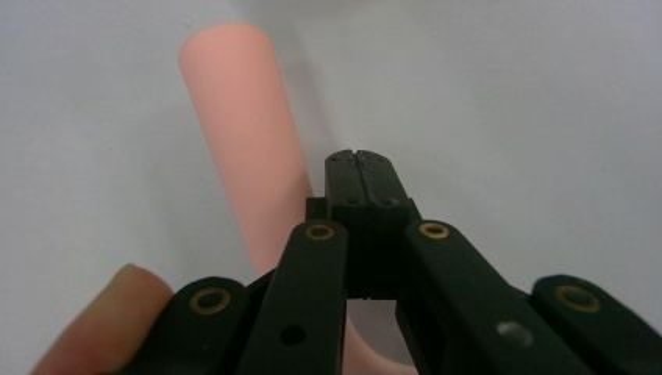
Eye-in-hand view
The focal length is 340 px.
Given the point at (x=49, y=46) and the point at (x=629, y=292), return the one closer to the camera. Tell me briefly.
Closer: the point at (x=629, y=292)
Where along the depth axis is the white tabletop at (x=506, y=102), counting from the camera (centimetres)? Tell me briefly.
Roughly 12.2 centimeters.
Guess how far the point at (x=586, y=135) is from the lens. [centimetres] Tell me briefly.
Looks like 11.9 centimeters.
